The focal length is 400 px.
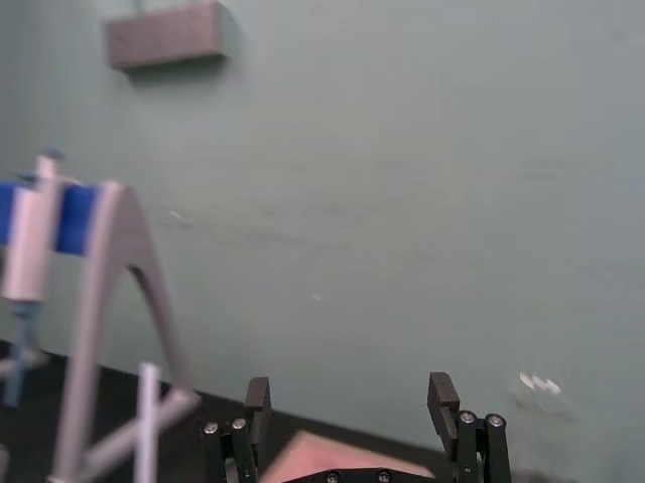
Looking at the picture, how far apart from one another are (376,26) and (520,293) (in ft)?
1.527

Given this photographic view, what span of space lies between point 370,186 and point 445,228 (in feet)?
0.459

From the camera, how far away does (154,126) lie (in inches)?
31.63

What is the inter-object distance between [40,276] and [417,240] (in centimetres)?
50.1

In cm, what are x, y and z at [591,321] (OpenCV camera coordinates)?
(38.3, 10.7, 56.9)

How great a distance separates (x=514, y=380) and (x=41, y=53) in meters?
1.171

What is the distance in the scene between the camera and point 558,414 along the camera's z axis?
608 millimetres

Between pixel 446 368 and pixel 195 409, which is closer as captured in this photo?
pixel 195 409

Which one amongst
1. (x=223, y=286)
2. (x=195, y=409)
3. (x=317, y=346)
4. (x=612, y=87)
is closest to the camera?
(x=195, y=409)

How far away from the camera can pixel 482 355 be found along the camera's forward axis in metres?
0.637

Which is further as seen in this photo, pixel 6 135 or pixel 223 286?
pixel 6 135

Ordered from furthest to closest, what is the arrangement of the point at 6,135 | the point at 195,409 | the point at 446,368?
the point at 6,135, the point at 446,368, the point at 195,409

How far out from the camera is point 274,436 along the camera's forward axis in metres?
0.435

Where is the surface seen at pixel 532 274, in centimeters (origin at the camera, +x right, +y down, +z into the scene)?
(30.7, 3.9, 58.8)

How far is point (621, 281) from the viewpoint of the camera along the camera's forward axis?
0.546 metres

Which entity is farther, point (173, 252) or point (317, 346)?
point (173, 252)

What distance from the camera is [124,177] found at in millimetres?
859

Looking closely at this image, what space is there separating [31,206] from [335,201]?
43.3 cm

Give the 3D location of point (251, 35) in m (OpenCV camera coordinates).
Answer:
(-0.131, -0.372, 0.689)

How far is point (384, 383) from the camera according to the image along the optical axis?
71.2 cm

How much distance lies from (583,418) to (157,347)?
0.822m

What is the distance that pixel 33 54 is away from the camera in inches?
35.26

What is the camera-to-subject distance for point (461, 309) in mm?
637
